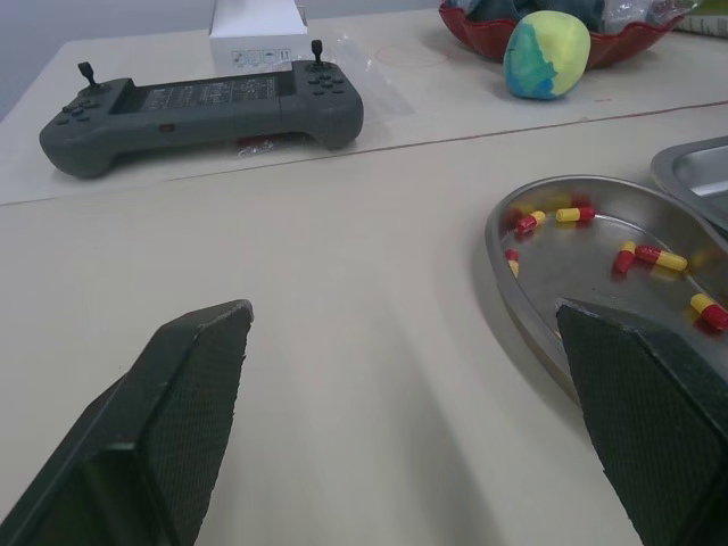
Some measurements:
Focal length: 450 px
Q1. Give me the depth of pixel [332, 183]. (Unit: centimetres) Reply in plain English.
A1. Measured from the camera, pixel [332, 183] is 29.1 cm away.

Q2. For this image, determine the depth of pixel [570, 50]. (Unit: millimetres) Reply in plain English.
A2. In this image, the depth of pixel [570, 50] is roughly 349 mm.

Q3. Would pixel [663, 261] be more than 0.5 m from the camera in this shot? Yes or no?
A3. no

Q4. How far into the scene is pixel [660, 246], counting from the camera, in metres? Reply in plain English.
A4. Along the camera's viewing axis, pixel [660, 246] is 0.232 m out.

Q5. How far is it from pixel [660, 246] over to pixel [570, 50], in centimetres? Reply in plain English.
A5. The real-world distance between pixel [660, 246] and pixel [570, 50] is approximately 20.1 cm.

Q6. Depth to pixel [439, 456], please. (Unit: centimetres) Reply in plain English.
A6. The distance between the lens and pixel [439, 456] is 14.9 cm.

